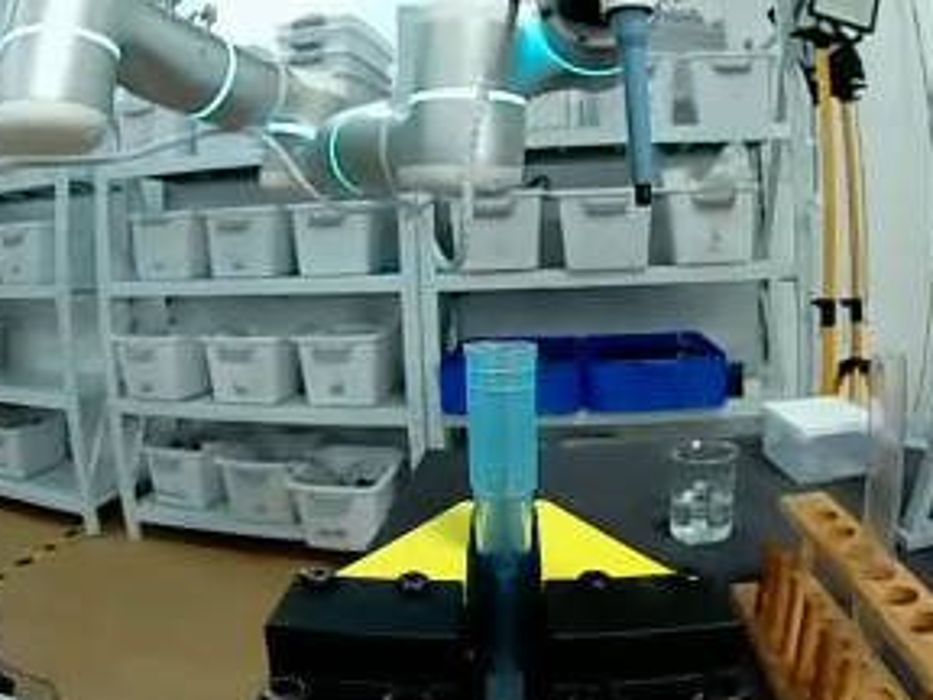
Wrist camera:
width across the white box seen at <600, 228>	25.0 centimetres
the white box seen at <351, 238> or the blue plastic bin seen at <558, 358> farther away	the blue plastic bin
